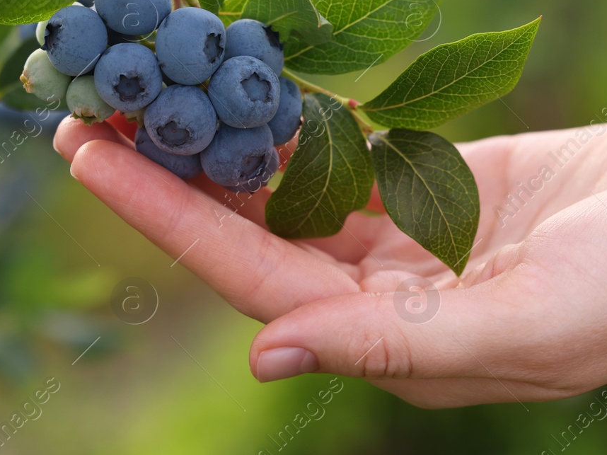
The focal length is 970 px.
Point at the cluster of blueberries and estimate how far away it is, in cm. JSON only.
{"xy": [170, 78], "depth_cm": 20.5}
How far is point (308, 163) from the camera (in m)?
0.226
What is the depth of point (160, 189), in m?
0.243
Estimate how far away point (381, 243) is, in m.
0.322
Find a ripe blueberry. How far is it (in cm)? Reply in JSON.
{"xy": [190, 44], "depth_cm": 19.6}
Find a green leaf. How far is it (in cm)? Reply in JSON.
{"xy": [455, 80], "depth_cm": 22.4}
